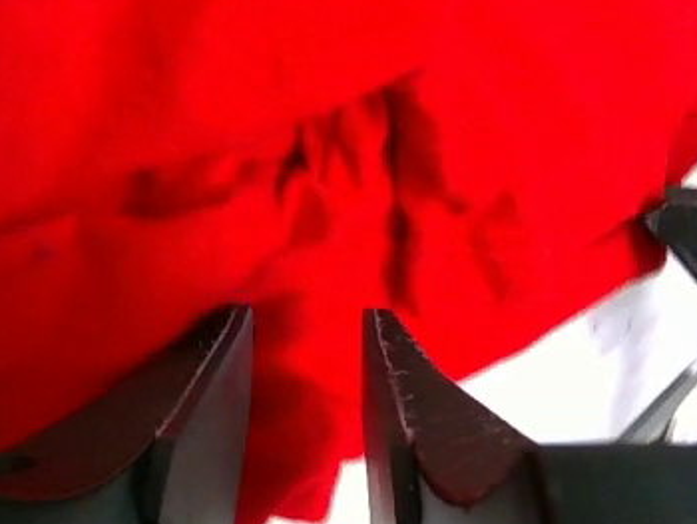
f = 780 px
Q1. Find the bright red soft cloth t-shirt and give the pixel.
A1. <110, 12>

Q2. I'd like to know which is nearer the camera: the spot at <468, 375> or the spot at <464, 519>.
A2. The spot at <464, 519>.

